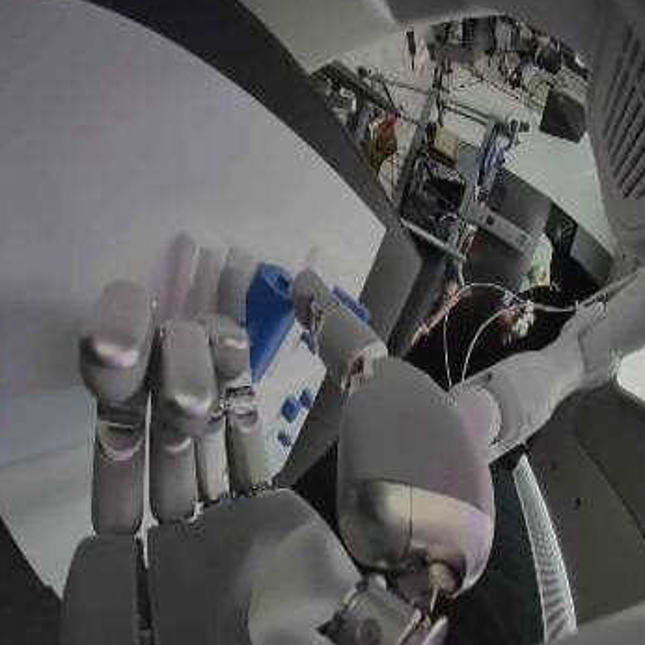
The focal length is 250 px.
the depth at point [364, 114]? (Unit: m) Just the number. 1.23
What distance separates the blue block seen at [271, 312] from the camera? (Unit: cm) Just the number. 15
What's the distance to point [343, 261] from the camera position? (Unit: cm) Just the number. 26
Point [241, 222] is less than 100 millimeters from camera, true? No
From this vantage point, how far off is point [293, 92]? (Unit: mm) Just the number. 128
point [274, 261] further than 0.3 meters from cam No
